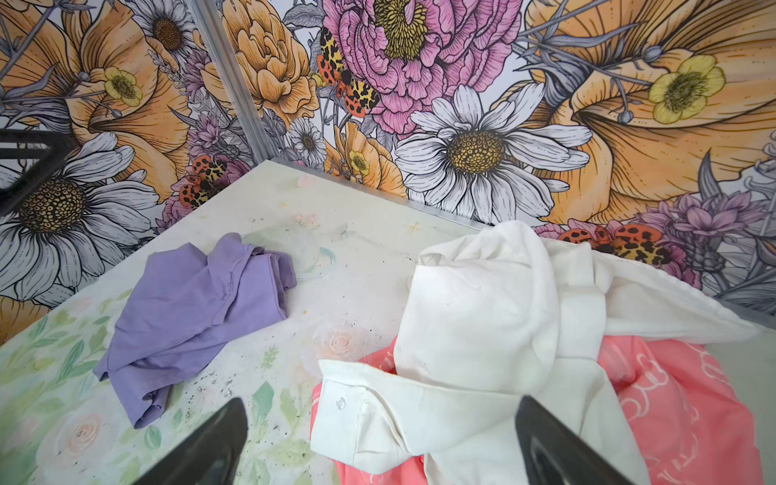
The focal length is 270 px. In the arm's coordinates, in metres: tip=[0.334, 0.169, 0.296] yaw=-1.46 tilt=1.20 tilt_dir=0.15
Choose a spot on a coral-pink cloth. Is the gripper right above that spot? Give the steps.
Coral-pink cloth: at (680, 403)
Going straight down, the gripper lands at: (403, 484)
Error right in the image ≈ 0.258 m
Error up in the image ≈ 0.044 m
Image right, in the arm's axes = (cos(yaw), sin(yaw)) = (cos(-1.46), sin(-1.46)) = (0.111, -0.994)
Image up, in the arm's axes = (-sin(yaw), cos(yaw)) = (0.994, 0.111)
Move = error right × image right + error up × image up = 0.258 × (0.111, -0.994) + 0.044 × (0.994, 0.111) = (0.072, -0.252) m
Target = tip + move = (0.334, 0.169) + (0.072, -0.252) = (0.406, -0.083) m
Distance to move = √(0.072² + (-0.252)²) = 0.262 m
Lined up (within 0.02 m)? 0.262 ≥ 0.02, so no
